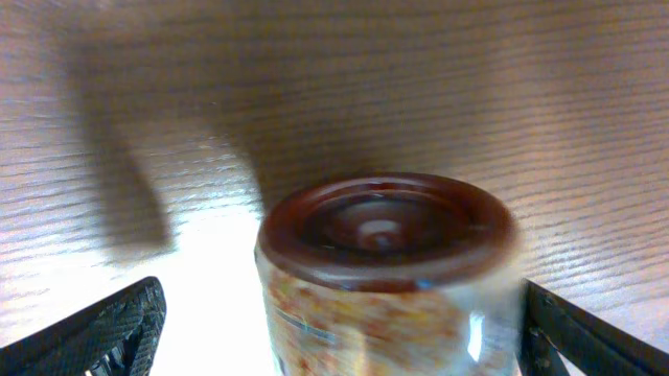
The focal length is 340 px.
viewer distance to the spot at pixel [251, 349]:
13.1 centimetres
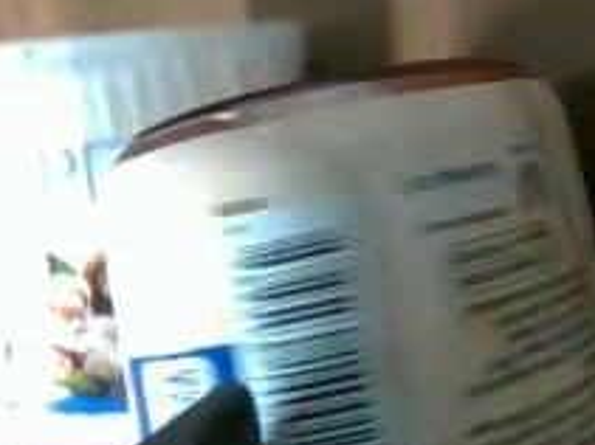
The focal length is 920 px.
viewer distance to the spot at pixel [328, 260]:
10.7 centimetres
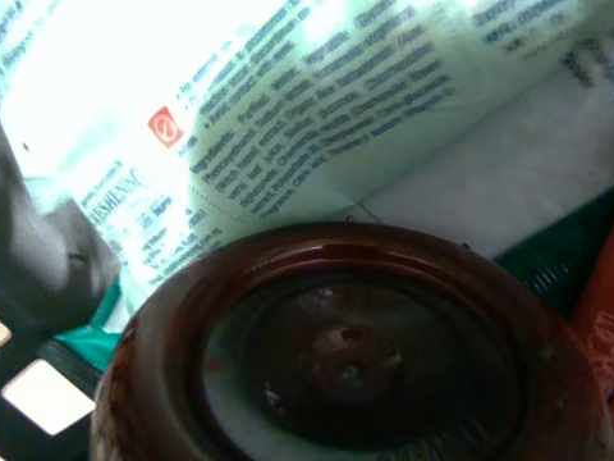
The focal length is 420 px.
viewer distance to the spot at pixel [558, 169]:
6.6 centimetres
